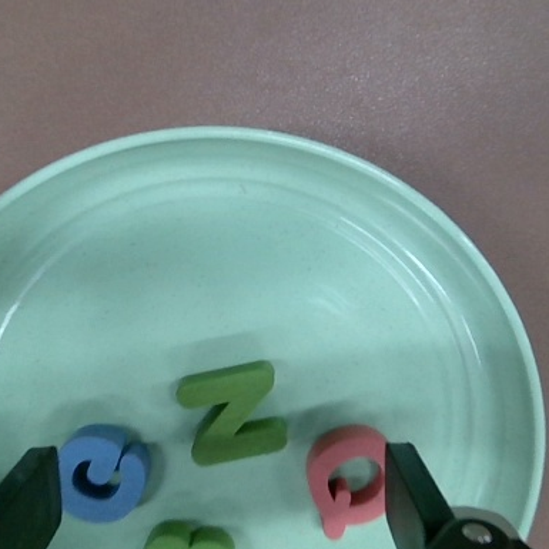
Determine the lateral and vertical displacement of the end effector required to align it with the plate near (213, 194) in the gripper's own frame. Give it in metres.
=> 0.003 meters to the left and 0.077 meters up
How far forward along the approach axis does the plate near (213, 194) sit relative to the gripper's fingertips in metres?
=> approximately 0.016 meters
